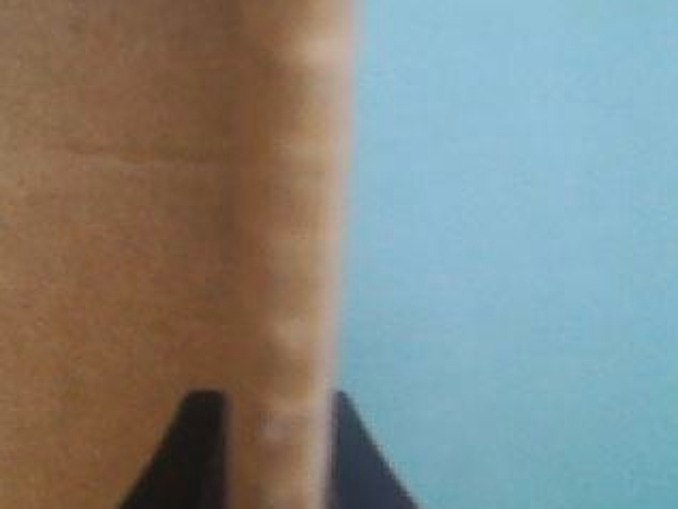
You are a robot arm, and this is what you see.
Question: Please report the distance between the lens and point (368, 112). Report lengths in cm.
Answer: Approximately 33.4 cm

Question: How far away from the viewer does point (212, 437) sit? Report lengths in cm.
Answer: Approximately 10.6 cm

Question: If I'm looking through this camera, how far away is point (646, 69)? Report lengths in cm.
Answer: Approximately 34.5 cm

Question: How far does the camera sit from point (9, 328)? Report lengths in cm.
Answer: Approximately 17.0 cm

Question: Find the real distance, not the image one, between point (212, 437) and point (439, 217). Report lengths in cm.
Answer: Approximately 23.5 cm

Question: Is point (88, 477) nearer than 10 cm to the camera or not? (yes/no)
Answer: No

